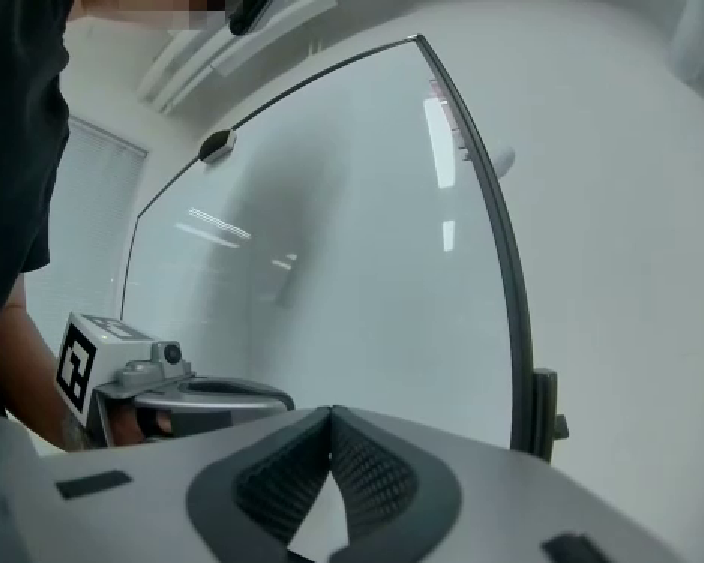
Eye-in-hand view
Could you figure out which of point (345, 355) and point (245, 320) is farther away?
point (245, 320)
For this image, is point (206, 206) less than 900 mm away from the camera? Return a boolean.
true
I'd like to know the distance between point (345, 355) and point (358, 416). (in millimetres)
176 mm
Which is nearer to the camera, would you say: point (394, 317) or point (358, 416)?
point (358, 416)
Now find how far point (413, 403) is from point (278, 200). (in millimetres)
356 mm
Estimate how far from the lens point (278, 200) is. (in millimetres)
361 mm
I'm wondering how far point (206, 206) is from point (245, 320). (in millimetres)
333 mm
